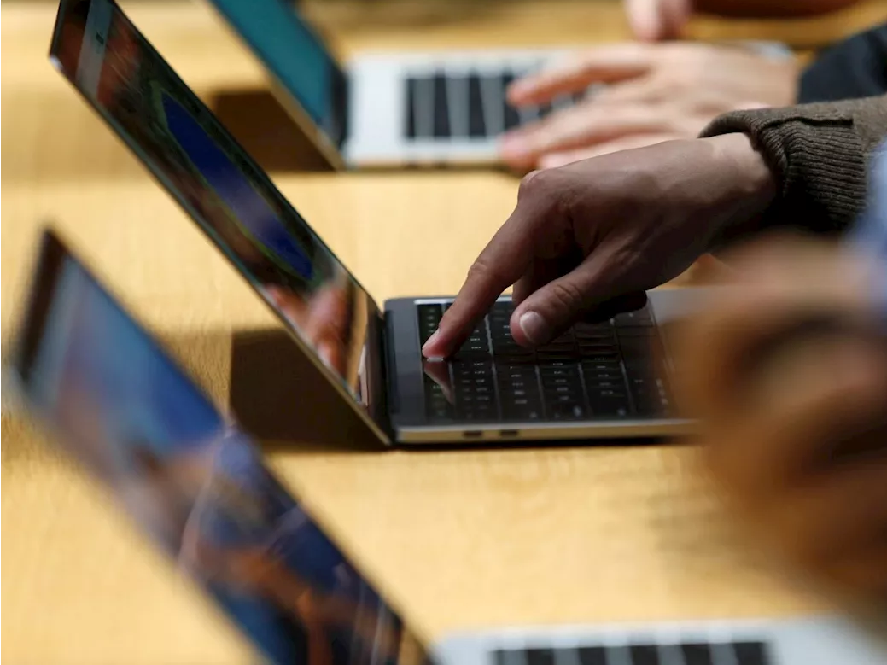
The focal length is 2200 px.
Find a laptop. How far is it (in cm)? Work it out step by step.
Position in the image: (335, 300)
Edges: (50, 55), (662, 435)
Span in the image = √((662 − 50)² + (435 − 55)²) = 720 px
Physical span ≈ 34.4 cm
Depth = focal length × physical span ÷ span in the image = 2200 × 34.4 ÷ 720 = 105.1 cm
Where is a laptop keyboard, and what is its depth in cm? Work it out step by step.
Position in the image: (549, 373)
Edges: (426, 373), (662, 371)
Span in the image = √((662 − 426)² + (373 − 371)²) = 236 px
Physical span ≈ 11.5 cm
Depth = focal length × physical span ÷ span in the image = 2200 × 11.5 ÷ 236 = 107.2 cm
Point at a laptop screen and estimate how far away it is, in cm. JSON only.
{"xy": [224, 193], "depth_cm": 103.7}
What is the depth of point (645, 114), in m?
1.30
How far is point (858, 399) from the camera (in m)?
0.74
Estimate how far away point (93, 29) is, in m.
1.01
